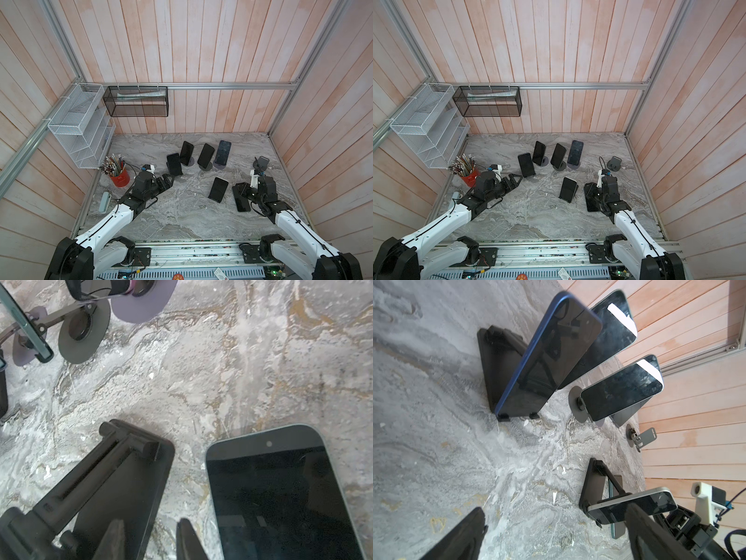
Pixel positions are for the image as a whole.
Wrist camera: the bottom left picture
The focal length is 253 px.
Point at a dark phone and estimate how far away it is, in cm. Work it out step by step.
Position in the image: (287, 520)
Edge pixels: (221, 548), (350, 519)
Apparent span = sqrt((350 - 221)^2 + (548 - 519)^2) = 132 px
True span: about 7.0 cm
Distance from the camera = focal length * true span / apparent span = 253 * 7.0 / 132 = 13.4 cm
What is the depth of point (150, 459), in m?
0.197
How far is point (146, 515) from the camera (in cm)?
19.0
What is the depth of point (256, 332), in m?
0.184
